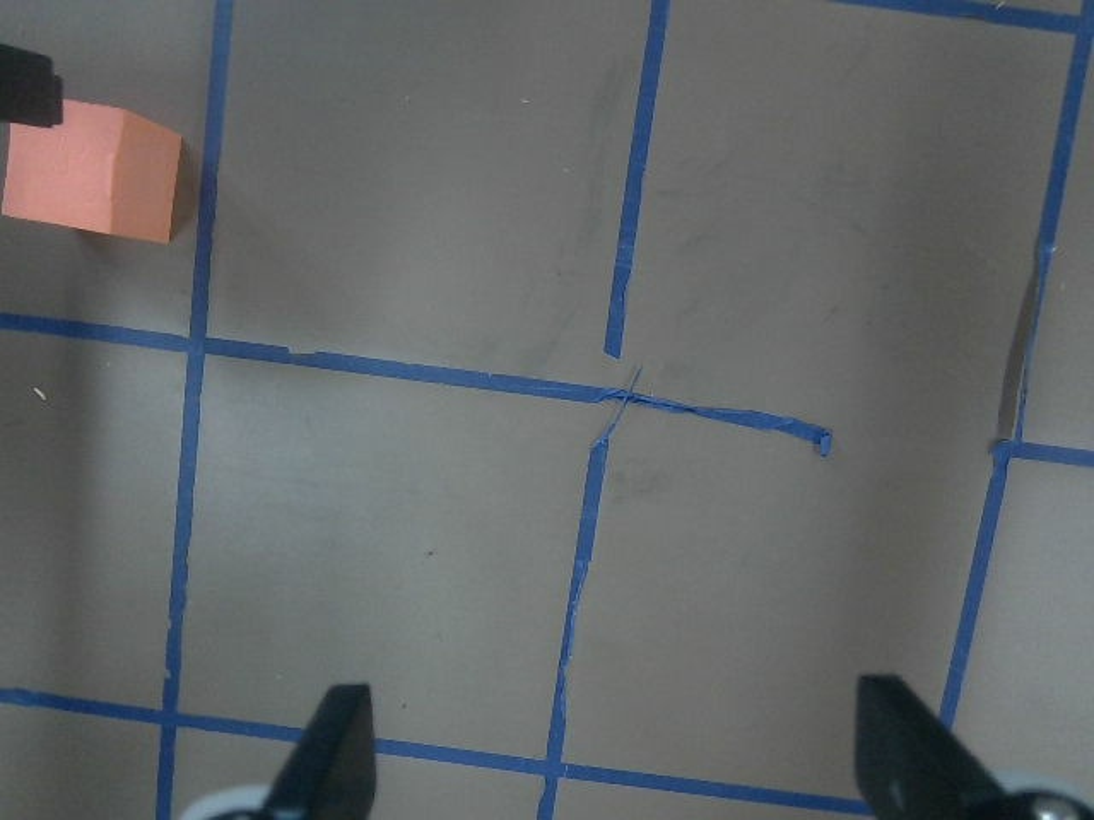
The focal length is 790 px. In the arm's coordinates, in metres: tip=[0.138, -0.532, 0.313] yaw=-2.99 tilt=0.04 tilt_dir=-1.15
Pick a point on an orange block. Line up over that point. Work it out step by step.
Orange block: pixel (99, 171)
Where the gripper would land: (581, 472)
Error right in the picture ≈ -0.240 m
Error up in the picture ≈ 0.167 m
Picture right, in the arm's axes = (cos(yaw), sin(yaw)) = (cos(-2.99), sin(-2.99)) = (-0.989, -0.151)
Picture up, in the arm's axes = (-sin(yaw), cos(yaw)) = (0.151, -0.989)
Move = error right × picture right + error up × picture up = -0.240 × (-0.989, -0.151) + 0.167 × (0.151, -0.989) = (0.263, -0.129) m
Target = tip + move = (0.138, -0.532) + (0.263, -0.129) = (0.401, -0.661) m
Distance to move = √(0.263² + (-0.129)²) = 0.293 m
Already lined up (within 0.02 m)? 0.293 ≥ 0.02, so no
